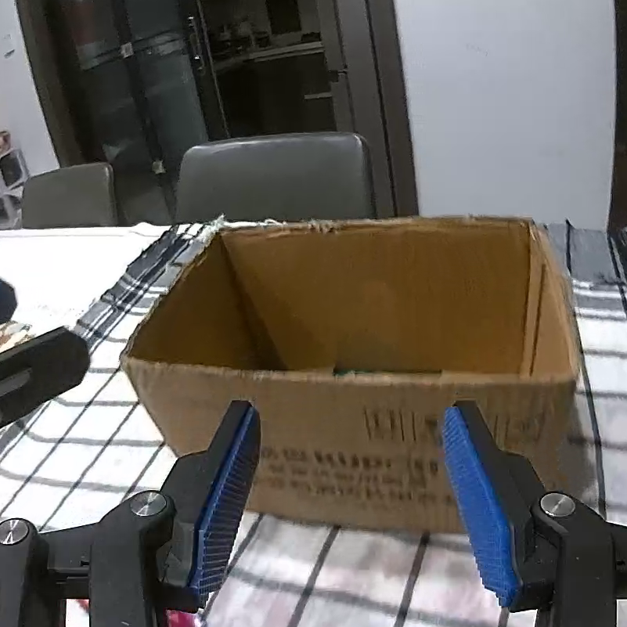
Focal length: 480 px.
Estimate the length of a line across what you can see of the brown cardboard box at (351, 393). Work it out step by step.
True span ≈ 20.4 cm
Edges: (351, 221), (351, 525)
Span in the image = 525 - 221 = 304 px
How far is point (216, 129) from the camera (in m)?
1.67
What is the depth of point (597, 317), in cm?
43.5
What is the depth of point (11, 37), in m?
1.53
